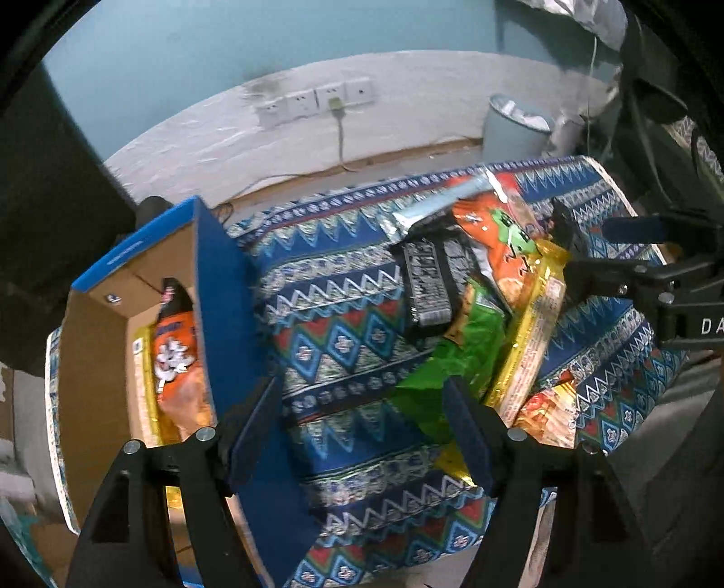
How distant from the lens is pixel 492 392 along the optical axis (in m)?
0.19

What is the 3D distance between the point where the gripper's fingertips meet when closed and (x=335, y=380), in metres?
0.10

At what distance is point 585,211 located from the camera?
1.022 ft

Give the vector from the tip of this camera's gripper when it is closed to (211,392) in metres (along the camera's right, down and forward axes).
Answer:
(-0.082, 0.014, 0.002)

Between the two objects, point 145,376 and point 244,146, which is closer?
point 145,376

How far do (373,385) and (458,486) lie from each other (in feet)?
0.39

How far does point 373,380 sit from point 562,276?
19.1 cm

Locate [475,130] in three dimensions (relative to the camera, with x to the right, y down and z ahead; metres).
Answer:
(0.438, -0.665, 0.842)

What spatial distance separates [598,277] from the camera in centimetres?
9.0

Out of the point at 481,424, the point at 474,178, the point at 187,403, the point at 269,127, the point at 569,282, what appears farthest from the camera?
the point at 269,127

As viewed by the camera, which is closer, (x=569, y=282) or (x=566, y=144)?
(x=569, y=282)

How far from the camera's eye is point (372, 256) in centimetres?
29.1

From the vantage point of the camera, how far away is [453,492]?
18.4 cm

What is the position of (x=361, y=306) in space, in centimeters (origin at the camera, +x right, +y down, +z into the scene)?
(0.1, 0.1, 26.5)

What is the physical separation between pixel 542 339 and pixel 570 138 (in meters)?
1.13

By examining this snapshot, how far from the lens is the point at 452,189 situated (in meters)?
0.27

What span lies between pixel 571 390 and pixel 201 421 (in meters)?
0.28

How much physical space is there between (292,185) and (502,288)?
2.696 feet

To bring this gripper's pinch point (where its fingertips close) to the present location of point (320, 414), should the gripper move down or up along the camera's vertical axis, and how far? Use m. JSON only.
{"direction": "down", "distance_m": 0.055}

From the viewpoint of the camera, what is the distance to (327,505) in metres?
0.18

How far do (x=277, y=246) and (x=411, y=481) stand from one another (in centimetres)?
26.2

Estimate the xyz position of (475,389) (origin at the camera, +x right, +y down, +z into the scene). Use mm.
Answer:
(86, 62, 187)

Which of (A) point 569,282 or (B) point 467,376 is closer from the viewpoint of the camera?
(A) point 569,282

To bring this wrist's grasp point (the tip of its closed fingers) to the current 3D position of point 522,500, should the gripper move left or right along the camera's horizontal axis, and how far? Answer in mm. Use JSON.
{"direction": "right", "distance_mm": 39}

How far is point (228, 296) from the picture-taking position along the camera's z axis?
21.4 centimetres

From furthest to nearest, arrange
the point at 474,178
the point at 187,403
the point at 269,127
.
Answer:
the point at 269,127, the point at 474,178, the point at 187,403

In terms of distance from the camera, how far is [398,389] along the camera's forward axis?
0.18 m
